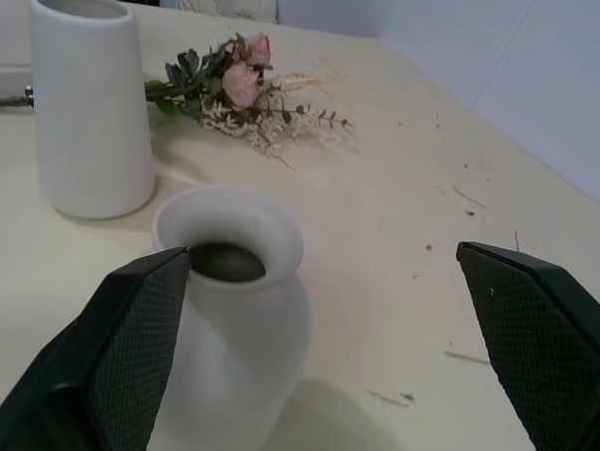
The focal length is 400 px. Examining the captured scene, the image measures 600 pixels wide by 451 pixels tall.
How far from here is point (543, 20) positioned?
23.16 inches

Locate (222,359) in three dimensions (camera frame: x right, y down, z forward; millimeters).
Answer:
(-25, 43, 126)

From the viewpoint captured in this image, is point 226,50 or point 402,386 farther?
point 226,50

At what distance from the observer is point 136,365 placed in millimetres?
69

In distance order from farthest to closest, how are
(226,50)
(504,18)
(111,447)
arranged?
(504,18) → (226,50) → (111,447)

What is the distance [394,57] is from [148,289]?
875mm

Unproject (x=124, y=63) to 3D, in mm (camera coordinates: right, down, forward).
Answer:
(-105, -96, 231)

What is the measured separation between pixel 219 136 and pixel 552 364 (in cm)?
39.2

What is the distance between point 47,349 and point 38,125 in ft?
0.770

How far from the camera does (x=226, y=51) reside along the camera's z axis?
1.243ft

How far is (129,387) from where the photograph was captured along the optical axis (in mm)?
66

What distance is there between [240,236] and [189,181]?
8.83 inches

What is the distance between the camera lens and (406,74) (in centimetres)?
76.4

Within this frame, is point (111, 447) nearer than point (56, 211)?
Yes

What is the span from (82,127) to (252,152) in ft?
0.630

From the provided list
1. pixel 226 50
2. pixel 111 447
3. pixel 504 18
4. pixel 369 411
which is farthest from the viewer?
pixel 504 18

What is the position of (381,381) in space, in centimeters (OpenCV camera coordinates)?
(5.0, 9.5, 24.1)

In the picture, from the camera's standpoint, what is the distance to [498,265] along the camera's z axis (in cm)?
8.4

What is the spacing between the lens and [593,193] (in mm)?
562

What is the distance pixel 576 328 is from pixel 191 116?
42.0cm

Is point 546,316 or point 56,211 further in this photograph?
point 56,211

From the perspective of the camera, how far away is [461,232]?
0.393 metres

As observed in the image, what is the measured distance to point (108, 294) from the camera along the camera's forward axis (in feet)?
0.230
